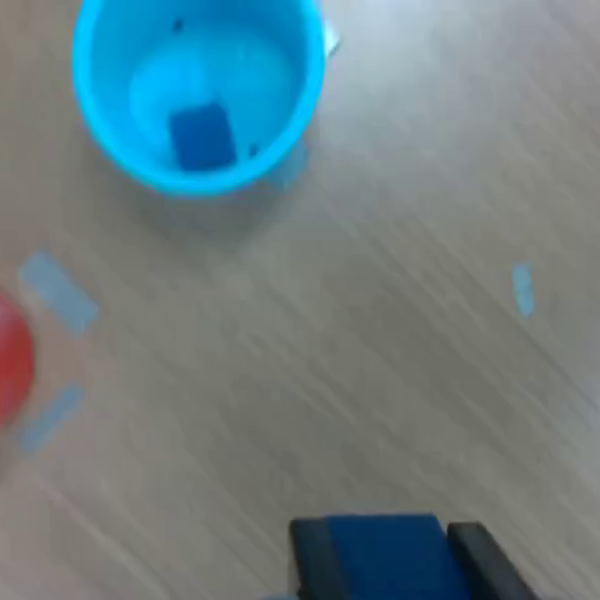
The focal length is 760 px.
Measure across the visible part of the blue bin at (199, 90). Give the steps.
True size ≈ 9.5 cm
Edge pixels: (78, 98), (318, 98)
Size in the image = 318 - 78 = 240 px
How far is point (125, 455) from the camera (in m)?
0.400
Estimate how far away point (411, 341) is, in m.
0.378
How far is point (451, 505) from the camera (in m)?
0.386
